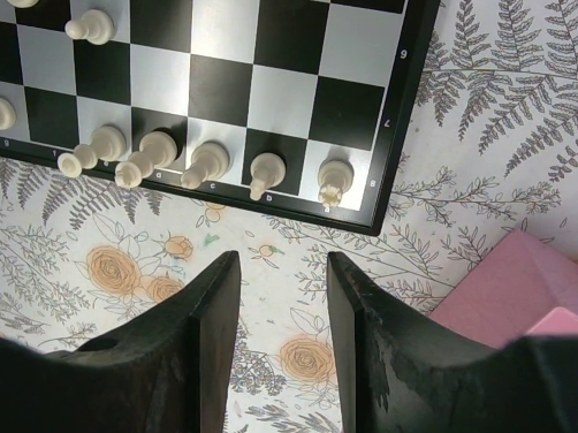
- closest to lens, the spot at (114, 271) or the spot at (225, 53): The spot at (225, 53)
- the spot at (253, 187) observed depth: 208 mm
- farther from viewpoint the spot at (119, 107) vs the spot at (96, 209): The spot at (96, 209)
- camera range to the spot at (150, 165): 219 mm
- distance camera to the spot at (500, 260): 233 mm
- real distance the spot at (253, 187) to the spot at (150, 165): 54 mm
